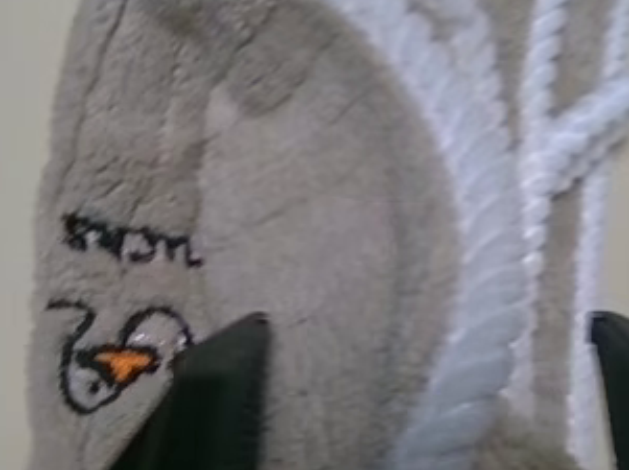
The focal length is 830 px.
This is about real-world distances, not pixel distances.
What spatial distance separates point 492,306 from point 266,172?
0.151 ft

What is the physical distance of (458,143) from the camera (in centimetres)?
13.3

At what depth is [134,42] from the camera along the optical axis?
150 mm

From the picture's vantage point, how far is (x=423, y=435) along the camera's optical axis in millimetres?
122

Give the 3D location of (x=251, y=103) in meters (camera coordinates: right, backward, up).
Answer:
(-0.011, -0.149, 0.023)

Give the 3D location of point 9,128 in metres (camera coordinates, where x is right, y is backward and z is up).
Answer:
(-0.077, -0.216, 0.027)

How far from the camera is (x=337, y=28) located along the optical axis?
0.140 meters

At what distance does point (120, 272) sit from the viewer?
0.146 meters

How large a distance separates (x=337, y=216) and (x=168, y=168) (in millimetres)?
33

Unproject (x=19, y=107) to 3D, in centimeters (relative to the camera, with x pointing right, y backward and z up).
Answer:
(-7.5, -21.7, 3.2)

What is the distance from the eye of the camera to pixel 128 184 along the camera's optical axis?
0.487 feet

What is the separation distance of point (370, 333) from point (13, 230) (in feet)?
0.396

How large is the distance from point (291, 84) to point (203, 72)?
0.056ft

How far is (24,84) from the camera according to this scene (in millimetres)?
217

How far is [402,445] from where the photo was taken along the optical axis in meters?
0.123

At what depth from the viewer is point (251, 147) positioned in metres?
0.147

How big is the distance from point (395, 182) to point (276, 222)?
22 mm
